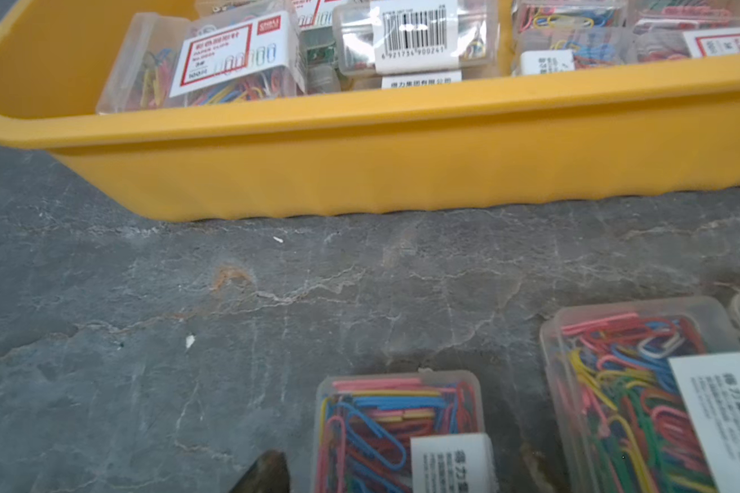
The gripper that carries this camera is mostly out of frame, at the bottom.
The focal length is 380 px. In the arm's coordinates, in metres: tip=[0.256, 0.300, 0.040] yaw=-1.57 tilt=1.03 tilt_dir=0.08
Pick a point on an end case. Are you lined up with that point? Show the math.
End case: pixel (397, 476)
Spot straight below the gripper: (404, 470)
Error right in the image ≈ -0.002 m
Error up in the image ≈ -0.001 m
Image right, in the arm's axes = (cos(yaw), sin(yaw)) = (cos(-1.57), sin(-1.57)) = (0.001, -1.000)
Image up, in the arm's axes = (-sin(yaw), cos(yaw)) = (1.000, 0.001)
Move = error right * image right + error up * image up = -0.002 * (0.001, -1.000) + (-0.001) * (1.000, 0.001) = (-0.001, 0.002) m
Goal = tip + move = (0.256, 0.300) + (-0.001, 0.002) = (0.255, 0.302) m
Length of the move = sqrt((-0.001)^2 + 0.002^2) = 0.002 m
Lined up (within 0.02 m)? 0.002 < 0.02, so yes
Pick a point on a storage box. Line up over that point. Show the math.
Storage box: pixel (397, 173)
Spot straight below the gripper: (404, 470)
Error right in the image ≈ 0.000 m
Error up in the image ≈ 0.085 m
Image right, in the arm's axes = (cos(yaw), sin(yaw)) = (cos(-1.57), sin(-1.57)) = (0.001, -1.000)
Image up, in the arm's axes = (-sin(yaw), cos(yaw)) = (1.000, 0.001)
Move = error right * image right + error up * image up = 0.000 * (0.001, -1.000) + 0.085 * (1.000, 0.001) = (0.085, 0.000) m
Goal = tip + move = (0.256, 0.300) + (0.085, 0.000) = (0.341, 0.300) m
Length of the move = sqrt(0.085^2 + 0.000^2) = 0.085 m
Lined up already (within 0.02 m)? 0.085 >= 0.02, so no
